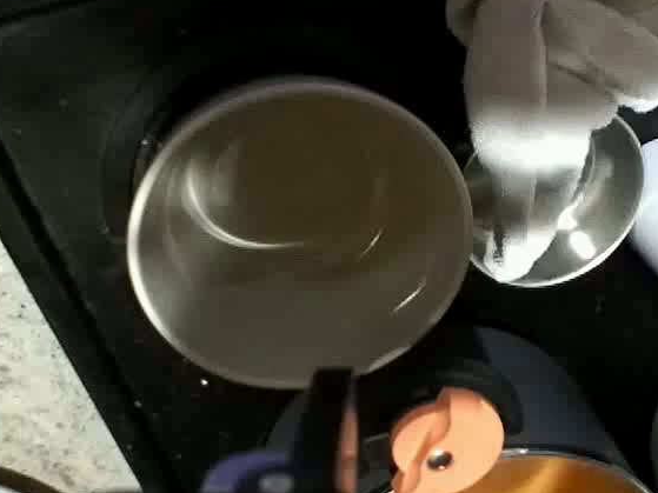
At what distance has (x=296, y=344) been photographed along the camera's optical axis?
0.44 m

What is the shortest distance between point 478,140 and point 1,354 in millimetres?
327

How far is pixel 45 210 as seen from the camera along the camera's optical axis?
1.514ft

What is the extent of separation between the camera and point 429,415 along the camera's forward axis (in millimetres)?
367

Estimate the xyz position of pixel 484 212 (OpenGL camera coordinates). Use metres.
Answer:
(0.081, 0.018, -0.446)

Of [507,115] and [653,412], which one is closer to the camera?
[507,115]

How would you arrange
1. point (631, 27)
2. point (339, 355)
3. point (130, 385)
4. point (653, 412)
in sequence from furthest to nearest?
1. point (653, 412)
2. point (130, 385)
3. point (339, 355)
4. point (631, 27)

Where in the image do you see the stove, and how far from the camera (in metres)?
[46, 101], 0.435 metres

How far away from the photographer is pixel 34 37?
0.42 metres

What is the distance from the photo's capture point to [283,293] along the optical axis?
465 millimetres

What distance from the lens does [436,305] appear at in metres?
0.42

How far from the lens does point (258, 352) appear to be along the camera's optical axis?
0.43 meters

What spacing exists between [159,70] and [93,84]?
32mm

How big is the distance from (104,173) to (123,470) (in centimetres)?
24.6

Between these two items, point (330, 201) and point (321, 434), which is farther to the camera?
point (330, 201)

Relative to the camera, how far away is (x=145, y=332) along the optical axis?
50.5 cm

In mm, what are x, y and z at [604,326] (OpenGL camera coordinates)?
(182, -53, -554)
